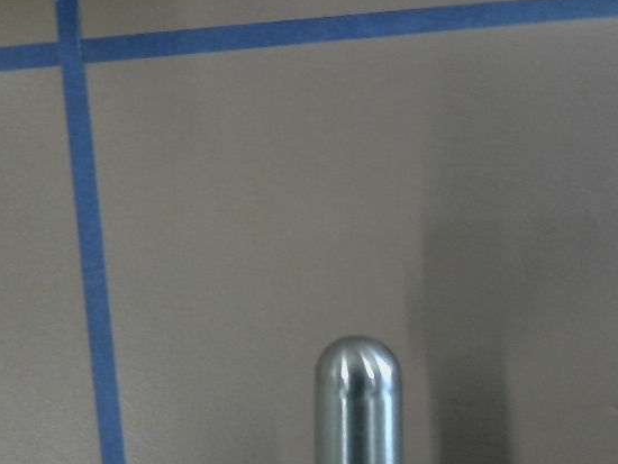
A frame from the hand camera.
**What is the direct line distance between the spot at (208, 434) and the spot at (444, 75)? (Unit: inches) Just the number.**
6.8

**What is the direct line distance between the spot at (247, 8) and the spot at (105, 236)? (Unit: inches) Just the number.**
4.3

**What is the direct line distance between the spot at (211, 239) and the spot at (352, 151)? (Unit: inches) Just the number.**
2.6

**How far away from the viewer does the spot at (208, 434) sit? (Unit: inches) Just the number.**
8.5

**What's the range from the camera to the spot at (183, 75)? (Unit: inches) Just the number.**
8.3

